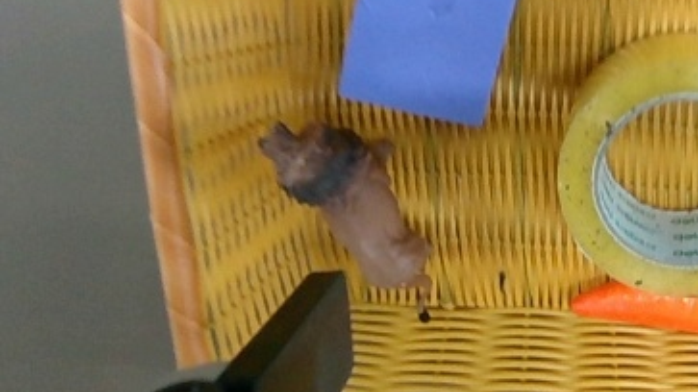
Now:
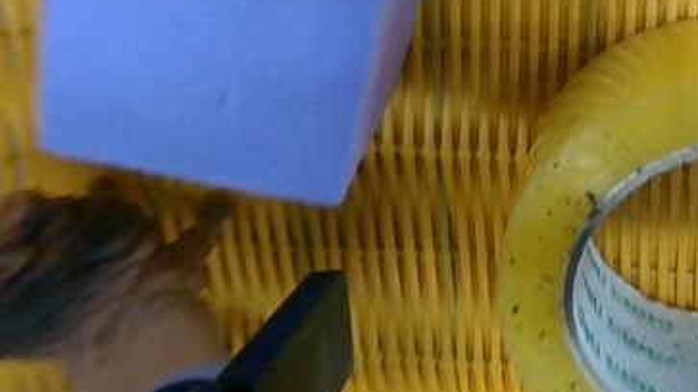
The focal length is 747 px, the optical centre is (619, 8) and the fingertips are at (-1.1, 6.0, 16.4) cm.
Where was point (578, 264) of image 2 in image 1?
[601, 162]
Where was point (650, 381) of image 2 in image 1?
[641, 237]
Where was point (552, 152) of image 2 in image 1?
[587, 101]
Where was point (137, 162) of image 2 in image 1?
[384, 102]
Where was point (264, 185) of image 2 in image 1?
[443, 113]
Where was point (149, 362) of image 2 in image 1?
[372, 216]
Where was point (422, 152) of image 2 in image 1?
[507, 113]
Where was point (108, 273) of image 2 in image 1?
[358, 165]
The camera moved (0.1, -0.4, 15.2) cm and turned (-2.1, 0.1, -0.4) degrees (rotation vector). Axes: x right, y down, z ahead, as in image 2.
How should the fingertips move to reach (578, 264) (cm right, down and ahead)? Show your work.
Match in image 1: (601, 162)
Lens distortion: small
Without the rotation = (601, 162) rotated by (2.1, -0.1, 0.4) degrees = (599, 134)
Parallax in y = 134 - 264 = -130 px
Pixels from centre = 134 - 8 = 126 px
Depth = (focal length × move down - pixels from centre × move ahead) / parallax = (747 × (-0.4) - 126 × 15.2) / (-130) = (-298.8 - 1915.2) / (-130) = -2214 / (-130) = 17.0 cm
Right of the camera = (x - centre x) × depth / focal length = (578 - 619) × 17.0 / 747 = -0.9 cm
Down from the camera = (y - centre y) × depth / focal length = (264 - 8) × 17.0 / 747 = 5.8 cm
Offset = (right, down, depth) - fingertips = (-0.9, 5.8, 17.0) - (-1.1, 6.0, 16.4) = (0.2, -0.2, 0.6) cm
Is that point where the fingertips would close? maybe
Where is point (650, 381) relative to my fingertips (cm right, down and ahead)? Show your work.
Match in image 1: (641, 237)
Lens distortion: small
Without the rotation = (641, 237) rotated by (2.1, -0.1, 0.4) degrees = (638, 207)
Parallax in y = 207 - 381 = -174 px
Pixels from centre = 207 - 8 = 199 px
Depth = (focal length × move down - pixels from centre × move ahead) / parallax = (747 × (-0.4) - 199 × 15.2) / (-174) = (-298.8 - 3024.8) / (-174) = -3323.6 / (-174) = 19.1 cm
Right of the camera = (x - centre x) × depth / focal length = (650 - 619) × 19.1 / 747 = 0.8 cm
Down from the camera = (y - centre y) × depth / focal length = (381 - 8) × 19.1 / 747 = 9.5 cm
Offset = (right, down, depth) - fingertips = (0.8, 9.5, 19.1) - (-1.1, 6.0, 16.4) = (1.9, 3.5, 2.7) cm
Is that point where the fingertips would close? no
